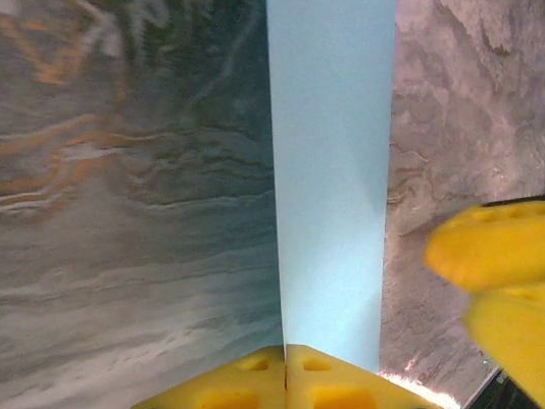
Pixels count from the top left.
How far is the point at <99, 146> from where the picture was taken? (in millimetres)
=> 83 millimetres
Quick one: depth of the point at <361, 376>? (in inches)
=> 2.9 inches
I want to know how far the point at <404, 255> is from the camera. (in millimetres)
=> 183 millimetres
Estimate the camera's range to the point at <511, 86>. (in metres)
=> 0.213 metres
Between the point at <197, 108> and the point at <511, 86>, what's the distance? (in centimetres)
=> 19.2 centimetres
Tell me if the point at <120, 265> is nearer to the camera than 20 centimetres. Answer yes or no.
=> Yes
